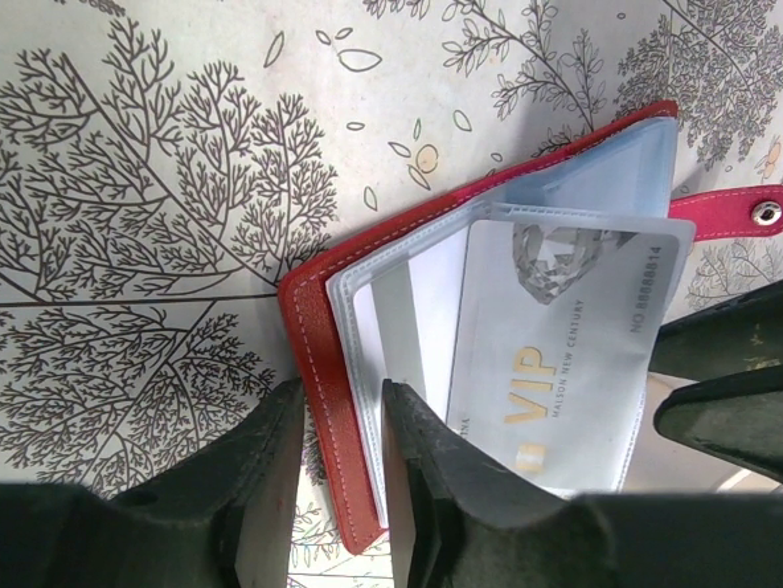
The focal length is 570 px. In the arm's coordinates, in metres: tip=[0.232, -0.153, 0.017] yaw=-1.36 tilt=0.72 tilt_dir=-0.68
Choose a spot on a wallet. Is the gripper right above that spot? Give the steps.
Wallet: pixel (605, 175)
Where the gripper would land: (341, 392)
Error right in the picture ~ 0.100 m
Error up in the picture ~ 0.046 m
Picture right, in the arm's axes = (cos(yaw), sin(yaw)) = (cos(-1.36), sin(-1.36)) = (0.209, -0.978)
Picture up, in the arm's axes = (-sin(yaw), cos(yaw)) = (0.978, 0.209)
Move = error right * picture right + error up * picture up = 0.100 * (0.209, -0.978) + 0.046 * (0.978, 0.209) = (0.066, -0.088) m
Target = tip + move = (0.232, -0.153) + (0.066, -0.088) = (0.298, -0.241) m
Length of the move = sqrt(0.066**2 + (-0.088)**2) = 0.110 m
Lined up (within 0.02 m)? 0.110 >= 0.02, so no
